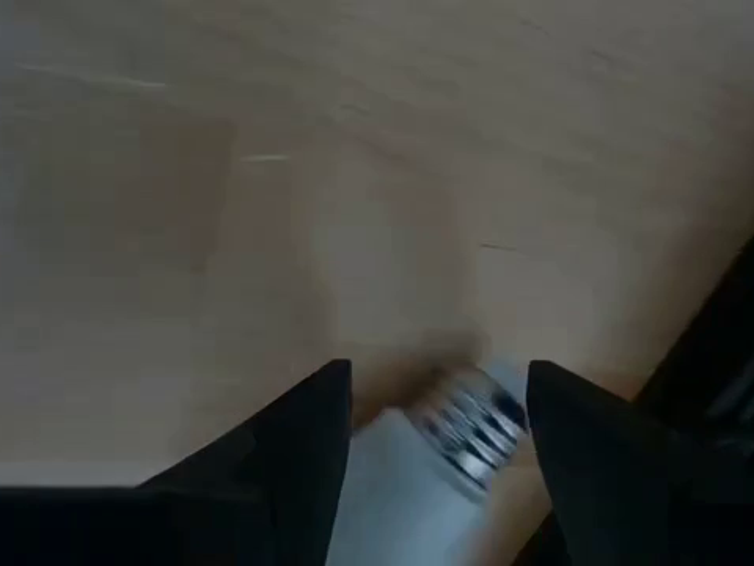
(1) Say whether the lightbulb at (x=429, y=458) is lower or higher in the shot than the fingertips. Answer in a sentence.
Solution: The lightbulb at (x=429, y=458) is lower in the shot.
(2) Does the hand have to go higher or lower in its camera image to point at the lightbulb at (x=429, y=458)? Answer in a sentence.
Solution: To face the lightbulb at (x=429, y=458) head-on, the arm should shift in its camera frame down.
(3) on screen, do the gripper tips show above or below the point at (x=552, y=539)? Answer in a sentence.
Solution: In the image, the gripper tips are above the point at (x=552, y=539).
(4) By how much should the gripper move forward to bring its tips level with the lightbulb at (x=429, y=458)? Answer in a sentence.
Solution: The along-axis distance from the fingertips to the lightbulb at (x=429, y=458) works out to 1.1 centimetres.
